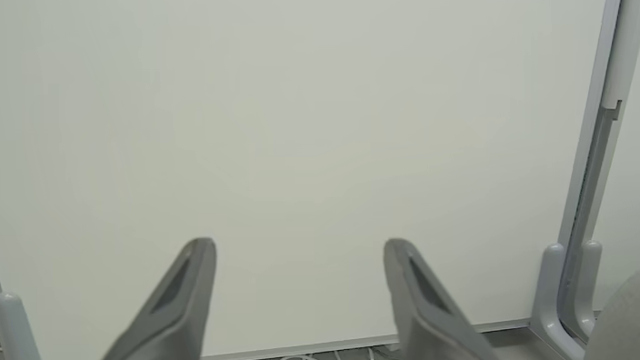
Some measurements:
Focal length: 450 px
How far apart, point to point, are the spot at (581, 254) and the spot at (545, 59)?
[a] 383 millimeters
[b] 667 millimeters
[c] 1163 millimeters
a
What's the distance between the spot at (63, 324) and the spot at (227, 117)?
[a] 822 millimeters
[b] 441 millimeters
b
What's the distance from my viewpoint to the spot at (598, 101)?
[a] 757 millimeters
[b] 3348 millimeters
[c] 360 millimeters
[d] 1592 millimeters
a
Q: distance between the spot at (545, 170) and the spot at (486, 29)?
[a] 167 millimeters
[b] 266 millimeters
b
